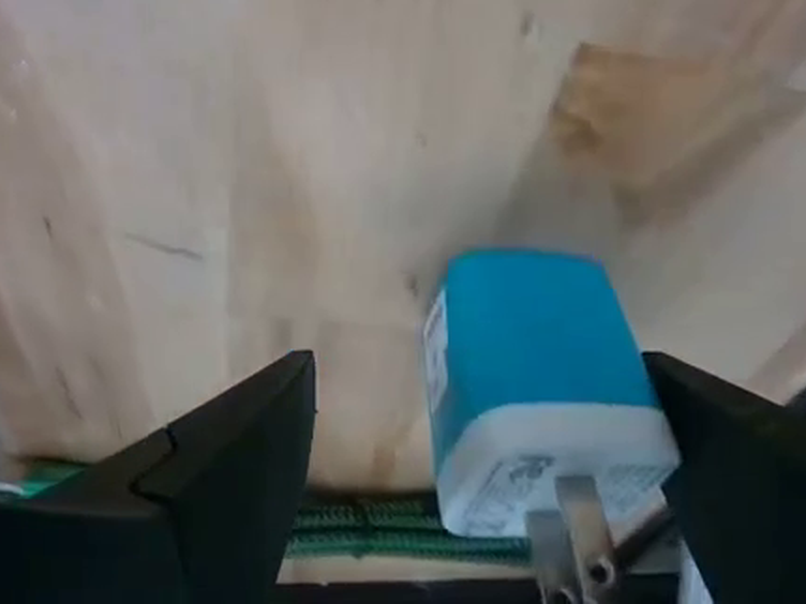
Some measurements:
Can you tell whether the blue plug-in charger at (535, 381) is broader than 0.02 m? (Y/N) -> Y
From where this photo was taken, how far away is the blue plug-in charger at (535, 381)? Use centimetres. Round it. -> I'd say 9 cm.
